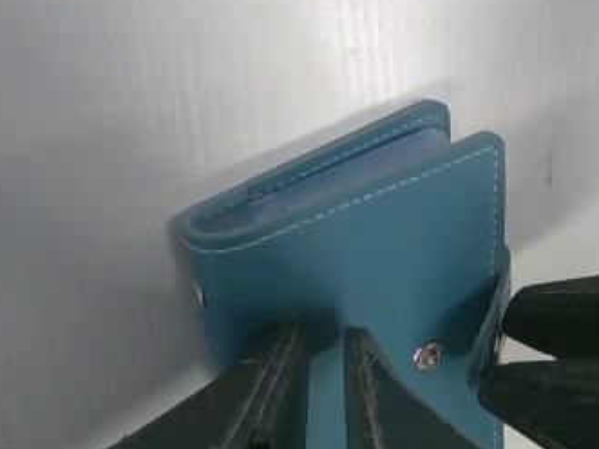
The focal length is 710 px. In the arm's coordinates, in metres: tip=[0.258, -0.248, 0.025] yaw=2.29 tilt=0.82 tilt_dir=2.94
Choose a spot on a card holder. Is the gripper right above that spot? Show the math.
Card holder: at (373, 232)
Where the gripper would land: (262, 302)
Offset right in the image ≈ 0.020 m
Offset up in the image ≈ 0.017 m
Image right, in the arm's axes = (cos(yaw), sin(yaw)) = (cos(2.29), sin(2.29)) = (-0.659, 0.752)
Image up, in the arm's axes = (-sin(yaw), cos(yaw)) = (-0.752, -0.659)
Move = offset right × image right + offset up × image up = 0.020 × (-0.659, 0.752) + 0.017 × (-0.752, -0.659) = (-0.026, 0.004) m
Target = tip + move = (0.258, -0.248) + (-0.026, 0.004) = (0.232, -0.244) m
Length of the move = √((-0.026)² + 0.004²) = 0.026 m
Lined up (within 0.02 m)? 0.026 ≥ 0.02, so no
